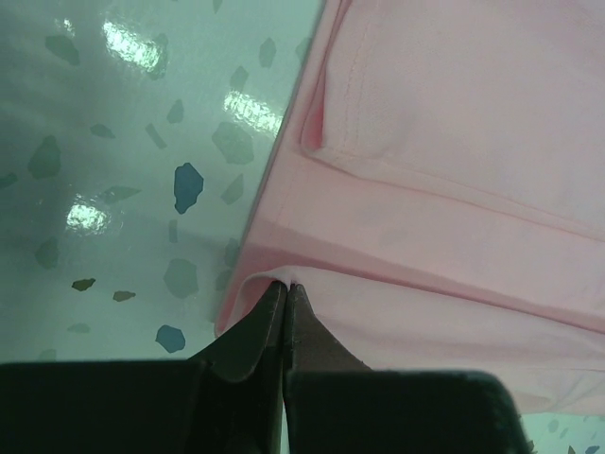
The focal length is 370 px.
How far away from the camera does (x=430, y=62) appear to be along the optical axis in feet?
0.59

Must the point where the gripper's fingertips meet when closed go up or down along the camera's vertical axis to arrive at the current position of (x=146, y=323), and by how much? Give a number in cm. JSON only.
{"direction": "down", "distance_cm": 1.9}

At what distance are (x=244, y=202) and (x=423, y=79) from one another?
0.11m

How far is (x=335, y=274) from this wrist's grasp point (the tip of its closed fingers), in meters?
0.05

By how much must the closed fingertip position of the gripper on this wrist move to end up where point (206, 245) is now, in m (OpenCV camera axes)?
(-0.039, -0.017, 0.021)

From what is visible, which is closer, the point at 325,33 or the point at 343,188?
the point at 325,33

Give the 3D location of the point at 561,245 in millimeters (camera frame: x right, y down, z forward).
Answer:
(172, 10, 249)

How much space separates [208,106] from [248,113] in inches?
0.66

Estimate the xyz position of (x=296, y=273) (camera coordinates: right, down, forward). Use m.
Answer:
(-0.006, 0.022, 0.188)

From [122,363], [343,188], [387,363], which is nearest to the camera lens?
[122,363]

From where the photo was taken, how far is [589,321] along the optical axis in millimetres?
279

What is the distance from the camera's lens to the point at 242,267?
0.18 metres

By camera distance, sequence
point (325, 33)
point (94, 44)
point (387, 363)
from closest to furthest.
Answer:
point (94, 44), point (325, 33), point (387, 363)

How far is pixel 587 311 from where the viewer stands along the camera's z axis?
0.28m

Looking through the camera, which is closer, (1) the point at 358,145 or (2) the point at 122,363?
(2) the point at 122,363

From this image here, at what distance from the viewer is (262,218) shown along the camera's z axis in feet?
0.57

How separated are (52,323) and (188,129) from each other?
0.10 metres

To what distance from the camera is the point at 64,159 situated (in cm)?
14.1

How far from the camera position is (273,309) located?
110mm

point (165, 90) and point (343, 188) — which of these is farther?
point (343, 188)

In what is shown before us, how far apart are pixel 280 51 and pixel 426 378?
15.4 centimetres

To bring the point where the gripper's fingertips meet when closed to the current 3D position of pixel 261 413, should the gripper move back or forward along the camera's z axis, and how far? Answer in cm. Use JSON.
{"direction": "back", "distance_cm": 9.2}

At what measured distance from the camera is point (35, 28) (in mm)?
127

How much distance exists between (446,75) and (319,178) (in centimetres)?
8.4

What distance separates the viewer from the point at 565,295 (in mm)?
264

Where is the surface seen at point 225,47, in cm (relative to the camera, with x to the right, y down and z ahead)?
(-3.4, -7.4, 14.9)

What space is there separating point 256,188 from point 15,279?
105 millimetres
